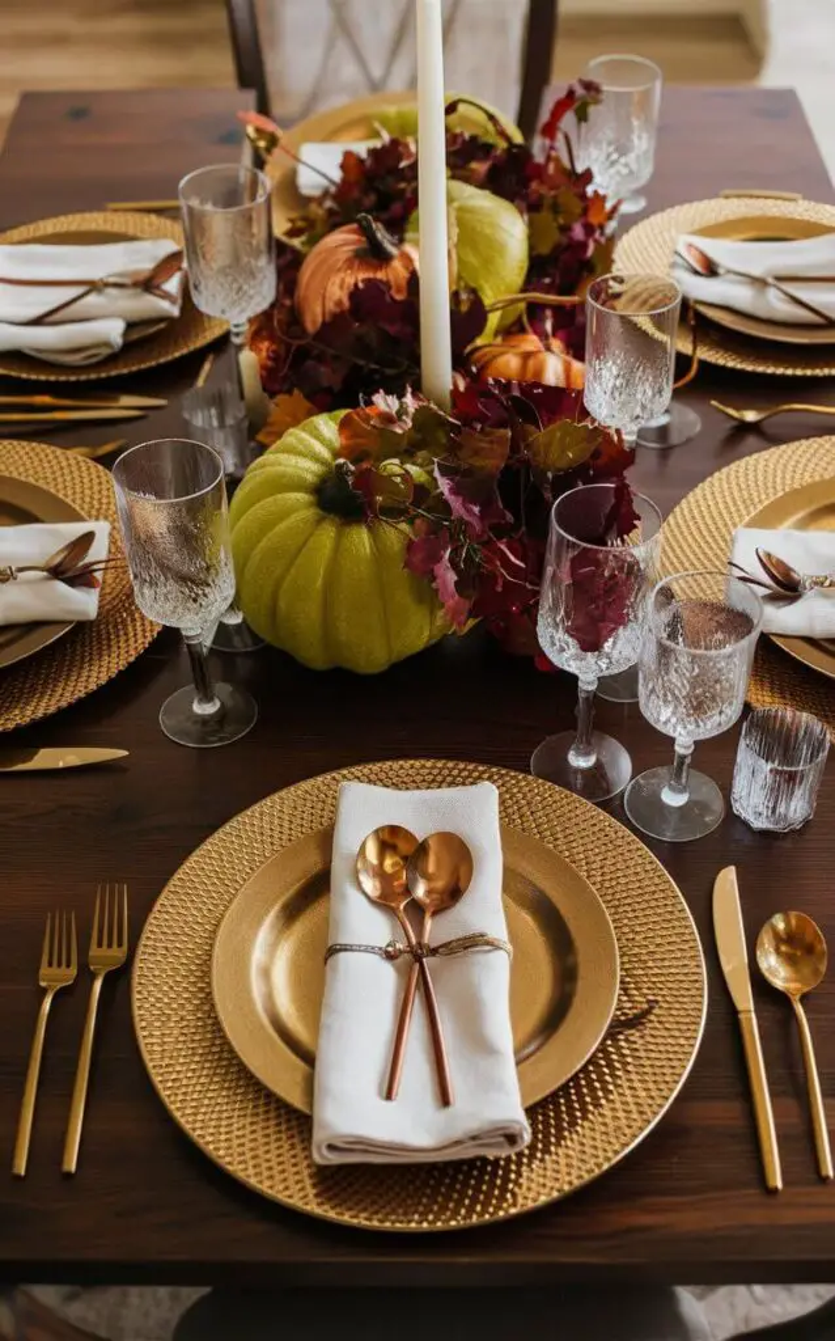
Depth of the crystal wine glass at 593,625 from the viewer, in centimetres? Round it. 129
How far off is the gold dinner plate at 296,948 from whoever took this picture, in centimetres? Round it. 127
Which is closer to where the photo was taken from, the gold knife at 745,1014 or the point at 122,677? gold knife at 745,1014
what is distance of the woven gold placemat at 555,1121 to the camera
Answer in centimetres. Round it. 117
What's the camera depth reading for the point at 333,963, in centimetres? Round it. 123
